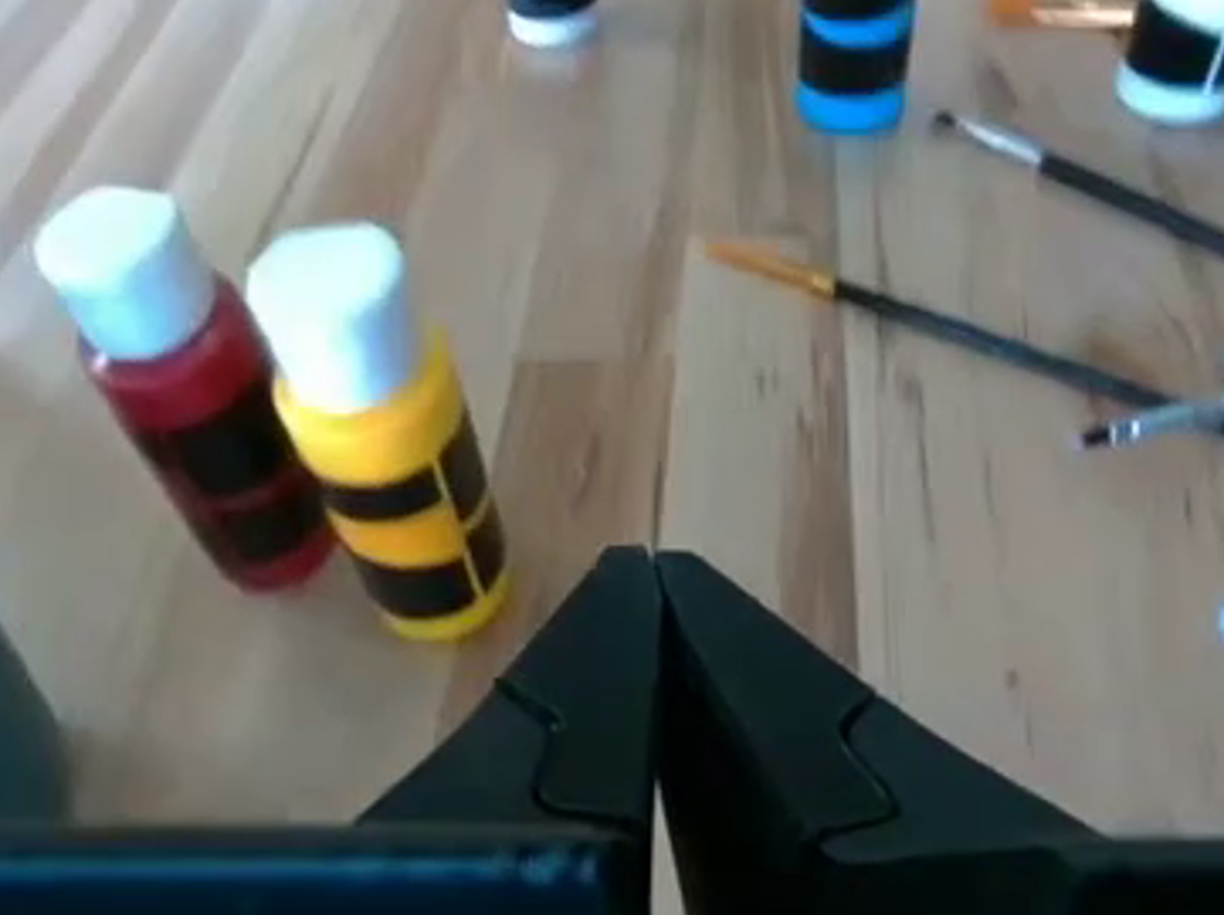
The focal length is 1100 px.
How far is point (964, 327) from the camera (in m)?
0.285
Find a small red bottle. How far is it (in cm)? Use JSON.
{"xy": [178, 364], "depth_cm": 21.0}
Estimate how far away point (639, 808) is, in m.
0.061
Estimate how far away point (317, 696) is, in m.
0.246
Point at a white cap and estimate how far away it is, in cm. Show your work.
Position in the image: (123, 269)
Endpoints: (81, 198), (181, 344)
Size in pixels = sqrt((181 - 81)^2 + (344 - 198)^2) = 177 px
Real size: about 3.2 cm
Depth = focal length * real size / size in pixels = 1100 * 3.2 / 177 = 19.9 cm
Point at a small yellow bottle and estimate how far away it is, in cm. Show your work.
Position in the image: (364, 391)
Endpoints: (303, 457), (465, 407)
Size in pixels = sqrt((465 - 303)^2 + (457 - 407)^2) = 170 px
Real size: about 3.1 cm
Depth = focal length * real size / size in pixels = 1100 * 3.1 / 170 = 20.1 cm
